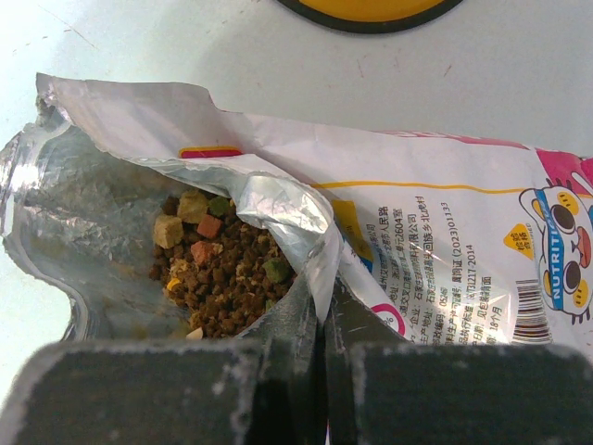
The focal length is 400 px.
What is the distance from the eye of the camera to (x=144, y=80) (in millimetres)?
325

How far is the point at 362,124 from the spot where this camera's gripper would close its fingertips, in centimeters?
19.0

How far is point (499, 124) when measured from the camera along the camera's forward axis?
29.6cm

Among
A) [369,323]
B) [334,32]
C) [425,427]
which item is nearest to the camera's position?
[425,427]

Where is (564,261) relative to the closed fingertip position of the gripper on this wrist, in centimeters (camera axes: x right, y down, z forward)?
(11.0, -0.1, 2.0)

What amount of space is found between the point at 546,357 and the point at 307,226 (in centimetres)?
8.3

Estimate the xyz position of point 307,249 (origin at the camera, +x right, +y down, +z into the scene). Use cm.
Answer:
(0.3, 0.8, 11.4)

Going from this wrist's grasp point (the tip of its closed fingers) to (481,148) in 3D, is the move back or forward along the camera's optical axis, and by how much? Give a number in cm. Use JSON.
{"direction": "forward", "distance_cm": 2.5}

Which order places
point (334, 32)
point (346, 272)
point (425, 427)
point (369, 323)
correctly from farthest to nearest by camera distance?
1. point (334, 32)
2. point (346, 272)
3. point (369, 323)
4. point (425, 427)

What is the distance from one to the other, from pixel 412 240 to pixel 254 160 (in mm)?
65

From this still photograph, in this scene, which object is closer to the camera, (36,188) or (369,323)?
(369,323)

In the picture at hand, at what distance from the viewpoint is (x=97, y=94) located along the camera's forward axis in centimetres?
14.7

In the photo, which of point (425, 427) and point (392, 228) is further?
point (392, 228)

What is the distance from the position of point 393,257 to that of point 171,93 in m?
0.105

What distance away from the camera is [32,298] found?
346 millimetres

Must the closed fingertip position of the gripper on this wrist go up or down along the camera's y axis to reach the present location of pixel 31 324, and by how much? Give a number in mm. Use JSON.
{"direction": "down", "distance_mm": 68}

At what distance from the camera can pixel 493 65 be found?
29.4 centimetres

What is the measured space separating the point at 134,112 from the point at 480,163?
0.458 feet

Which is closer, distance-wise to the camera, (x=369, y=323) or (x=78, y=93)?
(x=369, y=323)

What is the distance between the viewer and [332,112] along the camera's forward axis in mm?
310

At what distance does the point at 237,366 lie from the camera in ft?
0.111

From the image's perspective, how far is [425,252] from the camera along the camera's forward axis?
14.6 cm

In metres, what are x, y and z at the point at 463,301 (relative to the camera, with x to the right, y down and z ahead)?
(0.064, 0.030, 0.148)

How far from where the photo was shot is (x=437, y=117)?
30.1 centimetres

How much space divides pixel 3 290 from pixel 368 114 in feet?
1.102

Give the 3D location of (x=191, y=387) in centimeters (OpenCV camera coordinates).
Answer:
(-0.8, 1.3, 3.3)
